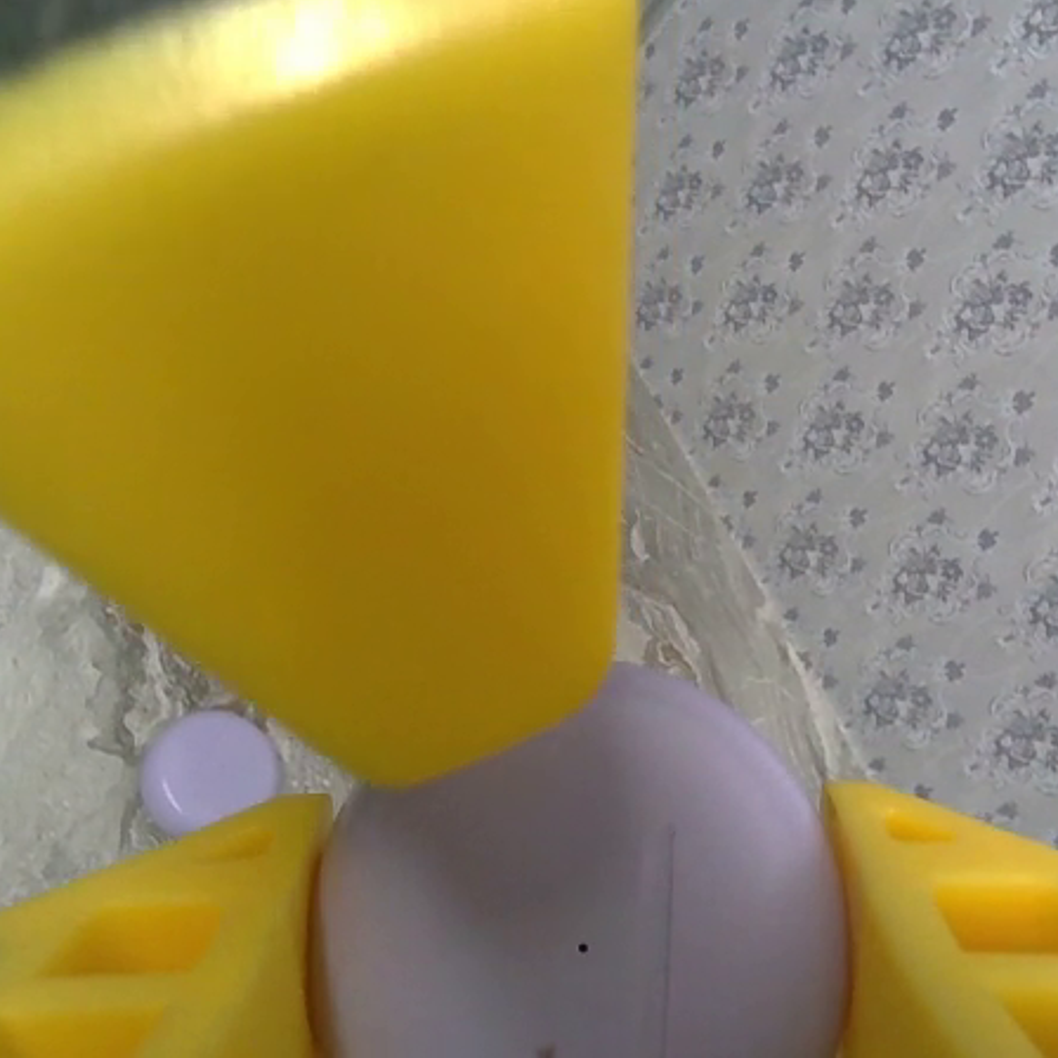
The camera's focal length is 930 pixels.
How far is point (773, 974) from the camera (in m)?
0.070
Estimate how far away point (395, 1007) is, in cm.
7.0
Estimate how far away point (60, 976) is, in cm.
6.2
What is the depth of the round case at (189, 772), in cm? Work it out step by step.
Physical span: about 4.7 cm
Endpoints: (141, 793), (269, 740)
Span in the image = sqrt((269 - 141)^2 + (793 - 740)^2) = 139 px
Distance = focal length * physical span / span in the image = 930 * 4.7 / 139 = 31.4 cm
